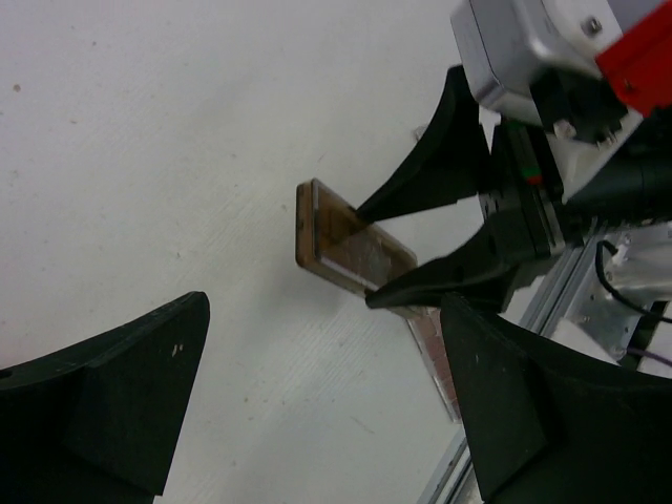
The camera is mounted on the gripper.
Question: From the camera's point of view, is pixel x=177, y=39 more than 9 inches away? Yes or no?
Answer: Yes

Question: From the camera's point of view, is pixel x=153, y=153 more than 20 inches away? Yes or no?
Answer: No

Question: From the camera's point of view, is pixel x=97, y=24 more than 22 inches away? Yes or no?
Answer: No

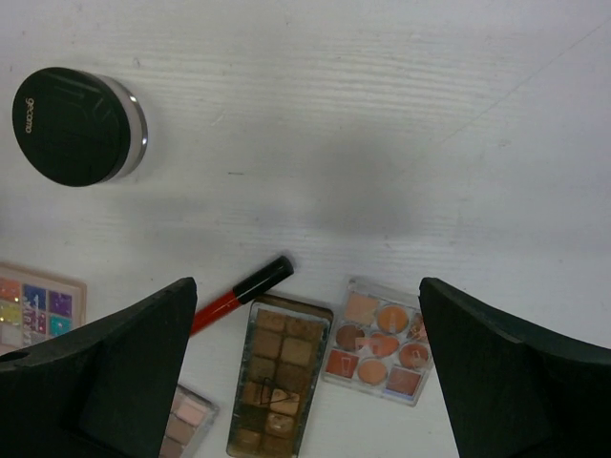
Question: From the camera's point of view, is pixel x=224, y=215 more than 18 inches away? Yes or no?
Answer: No

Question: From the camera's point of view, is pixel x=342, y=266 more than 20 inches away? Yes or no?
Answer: No

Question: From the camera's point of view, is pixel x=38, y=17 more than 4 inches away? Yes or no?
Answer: Yes

